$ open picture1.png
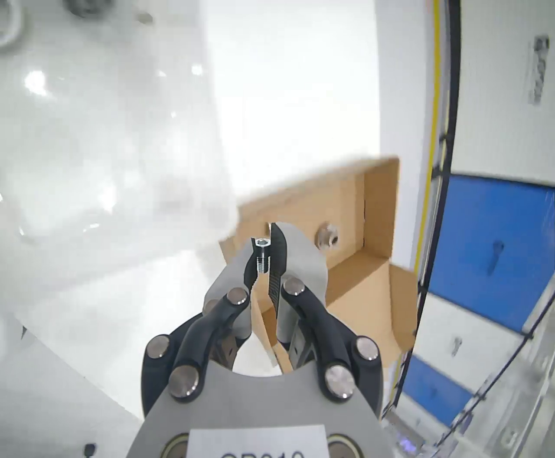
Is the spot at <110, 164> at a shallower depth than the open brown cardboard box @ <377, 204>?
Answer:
yes
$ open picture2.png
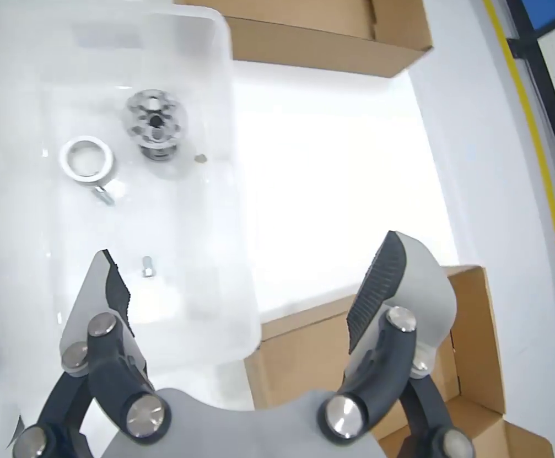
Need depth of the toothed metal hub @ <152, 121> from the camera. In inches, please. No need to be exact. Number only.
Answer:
9
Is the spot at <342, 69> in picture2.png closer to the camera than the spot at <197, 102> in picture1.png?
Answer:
no
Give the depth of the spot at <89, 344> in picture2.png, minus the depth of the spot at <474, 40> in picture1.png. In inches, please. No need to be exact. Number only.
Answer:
-41
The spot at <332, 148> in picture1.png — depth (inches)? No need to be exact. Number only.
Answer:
13
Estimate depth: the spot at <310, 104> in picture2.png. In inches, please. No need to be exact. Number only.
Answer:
14
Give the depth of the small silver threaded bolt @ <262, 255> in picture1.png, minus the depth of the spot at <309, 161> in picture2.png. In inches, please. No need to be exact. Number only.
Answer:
-9
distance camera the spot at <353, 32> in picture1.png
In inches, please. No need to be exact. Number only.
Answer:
12
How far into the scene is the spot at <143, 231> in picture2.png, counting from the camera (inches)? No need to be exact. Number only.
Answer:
11
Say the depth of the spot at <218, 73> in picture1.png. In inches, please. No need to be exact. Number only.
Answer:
9
